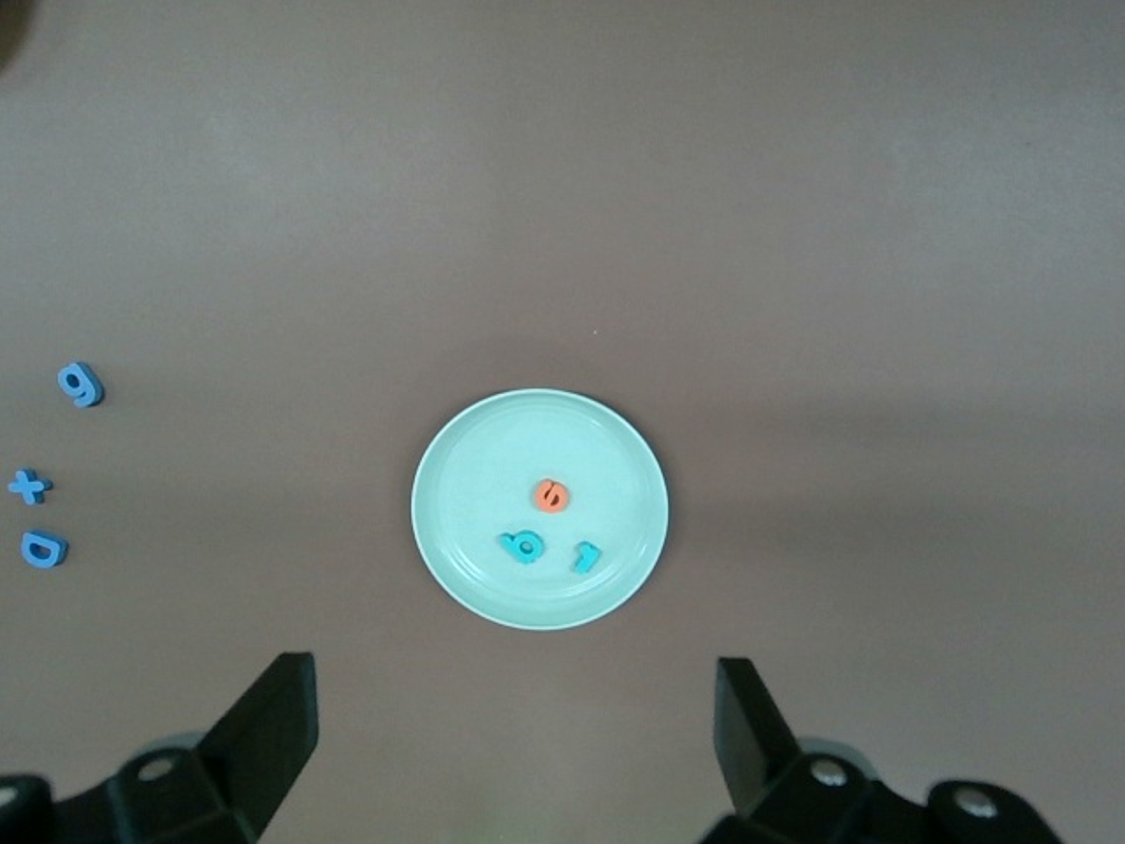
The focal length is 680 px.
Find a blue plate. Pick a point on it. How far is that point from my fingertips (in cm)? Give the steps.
Where the fingertips would meet: at (522, 672), depth ≈ 16.4 cm
Blue plate: at (529, 567), depth ≈ 55.7 cm
Forward = object depth - fingertip depth = 55.7 - 16.4 = 39.3 cm
Right of the fingertips ≈ -1.9 cm
Down from the fingertips ≈ 5.6 cm
Distance = sqrt(forward^2 + right^2 + down^2) = sqrt(39.3^2 + (-1.9)^2 + 5.6^2) = 39.7 cm
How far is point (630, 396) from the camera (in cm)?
52.5
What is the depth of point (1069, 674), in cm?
56.7
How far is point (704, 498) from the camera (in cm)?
54.3
